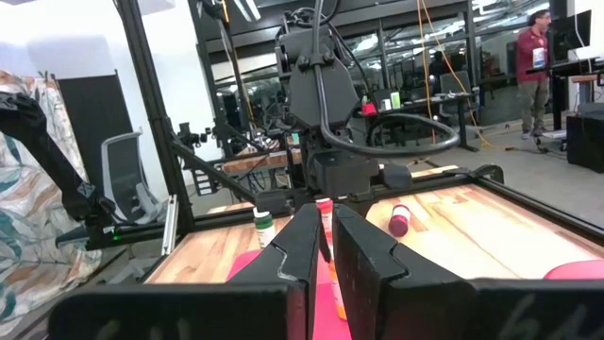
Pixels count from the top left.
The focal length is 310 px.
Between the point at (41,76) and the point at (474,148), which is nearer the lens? The point at (41,76)
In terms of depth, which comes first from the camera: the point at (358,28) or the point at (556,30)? The point at (556,30)
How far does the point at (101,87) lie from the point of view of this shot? About 3.07 m
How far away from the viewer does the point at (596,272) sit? About 0.33 m
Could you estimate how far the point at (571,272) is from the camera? About 0.34 m
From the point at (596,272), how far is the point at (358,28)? About 4.97 m
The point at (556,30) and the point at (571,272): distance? About 4.49 m
